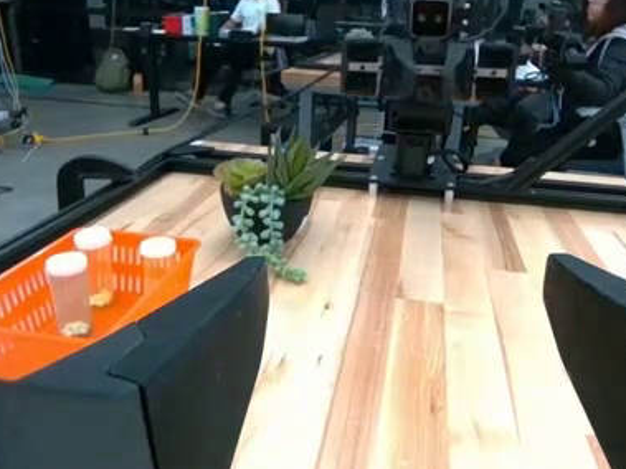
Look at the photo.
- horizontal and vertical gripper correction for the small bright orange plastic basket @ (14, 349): 22.4 centimeters left, 14.8 centimeters down
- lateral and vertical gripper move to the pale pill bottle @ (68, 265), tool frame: 22.4 centimeters left, 12.8 centimeters down
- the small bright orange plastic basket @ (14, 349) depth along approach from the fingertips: 17.3 centimeters
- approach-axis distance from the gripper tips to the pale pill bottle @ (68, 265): 24.3 centimeters
